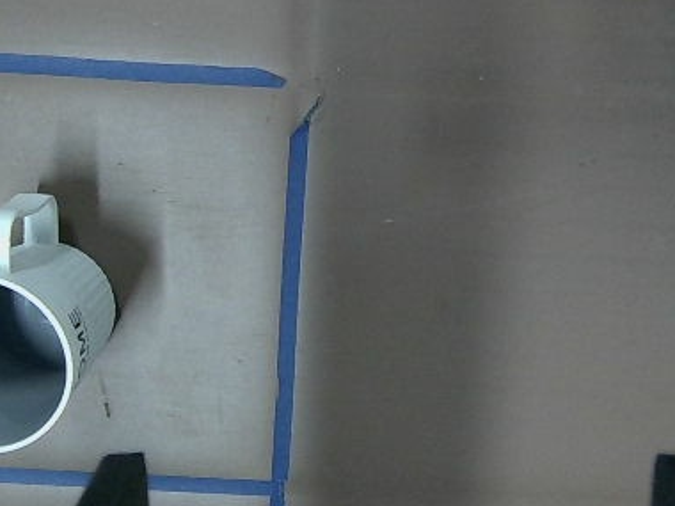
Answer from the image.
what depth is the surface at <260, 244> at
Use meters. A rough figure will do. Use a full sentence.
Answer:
From the viewpoint of this photo, the surface at <260, 244> is 0.46 meters away.
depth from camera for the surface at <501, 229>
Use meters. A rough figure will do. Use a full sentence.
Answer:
In camera coordinates, the surface at <501, 229> has a depth of 0.46 meters.
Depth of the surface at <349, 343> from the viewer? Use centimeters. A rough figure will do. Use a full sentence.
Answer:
The distance from the camera to the surface at <349, 343> is 47 centimeters.
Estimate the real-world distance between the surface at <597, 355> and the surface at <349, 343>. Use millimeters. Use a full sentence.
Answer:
In the real scene, the surface at <597, 355> and the surface at <349, 343> are separated by 142 millimeters, point to point.
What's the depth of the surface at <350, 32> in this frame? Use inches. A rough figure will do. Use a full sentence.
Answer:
The surface at <350, 32> has a depth from the camera of 17 inches.
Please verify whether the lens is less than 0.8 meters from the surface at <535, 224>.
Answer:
Yes.
